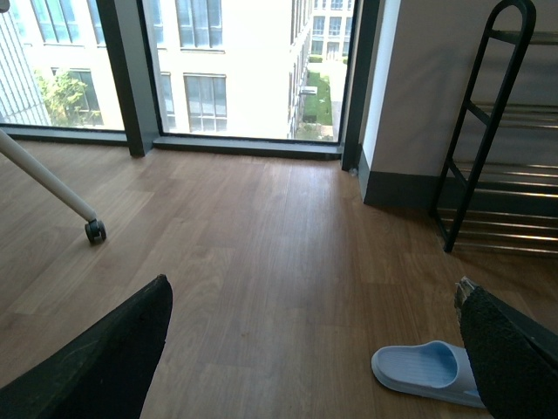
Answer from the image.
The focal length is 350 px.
shoe rack position in the image	(487, 130)
camera range to the caster wheel	90 centimetres
point (300, 377) z-depth	60 centimetres
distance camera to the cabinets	cabinets not visible
